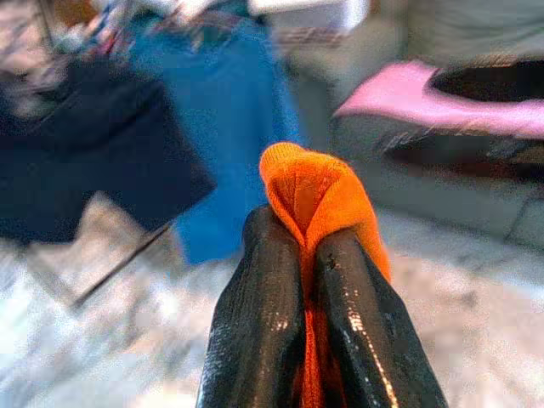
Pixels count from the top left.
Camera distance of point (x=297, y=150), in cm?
8.5 centimetres
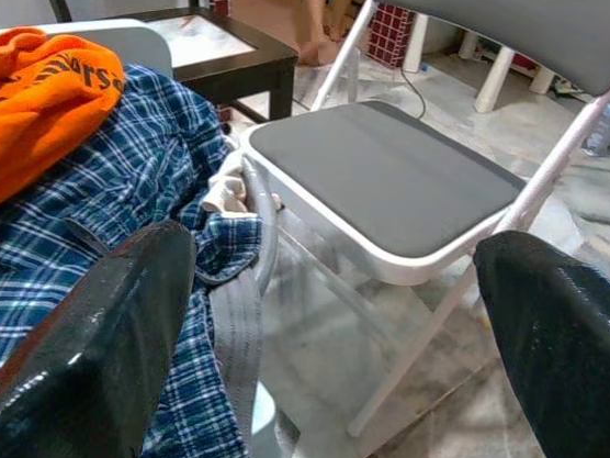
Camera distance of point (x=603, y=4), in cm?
59.4 centimetres
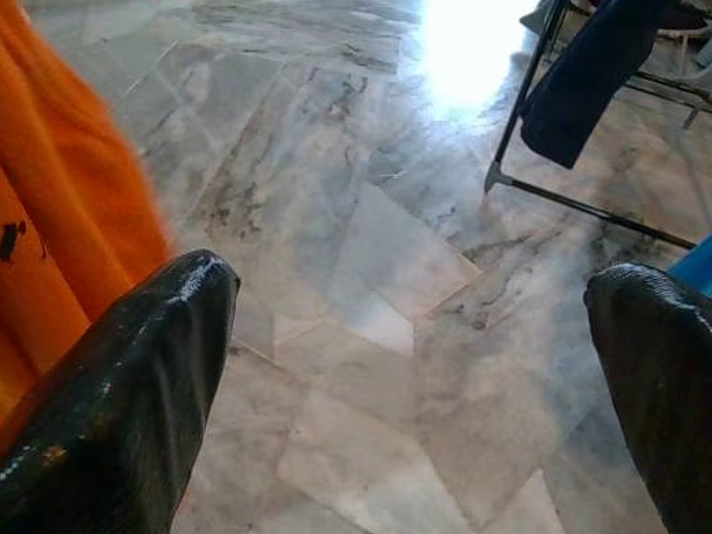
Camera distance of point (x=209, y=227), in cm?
107.0 centimetres
